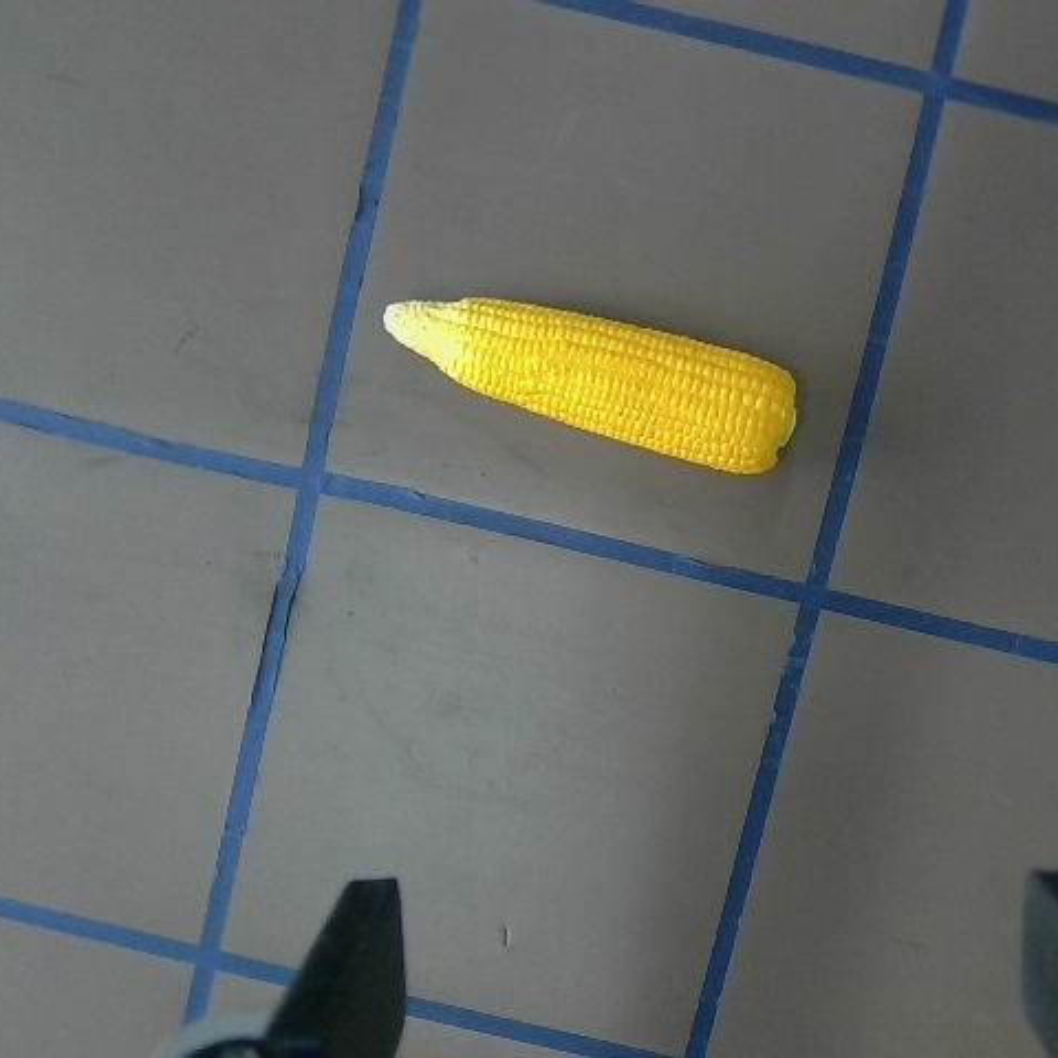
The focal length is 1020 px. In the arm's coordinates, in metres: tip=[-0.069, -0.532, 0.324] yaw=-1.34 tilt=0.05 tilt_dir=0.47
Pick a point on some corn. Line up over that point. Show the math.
Corn: at (671, 395)
Where the gripper would land: (661, 618)
Offset right in the picture: about 0.004 m
Offset up in the picture: about 0.101 m
Picture right, in the arm's axes = (cos(yaw), sin(yaw)) = (cos(-1.34), sin(-1.34)) = (0.229, -0.973)
Picture up, in the arm's axes = (-sin(yaw), cos(yaw)) = (0.973, 0.229)
Move = offset right * picture right + offset up * picture up = 0.004 * (0.229, -0.973) + 0.101 * (0.973, 0.229) = (0.099, 0.019) m
New position = tip + move = (-0.069, -0.532) + (0.099, 0.019) = (0.030, -0.513) m
Distance to move = sqrt(0.099^2 + 0.019^2) = 0.101 m
Already lined up (within 0.02 m)? 0.101 >= 0.02, so no
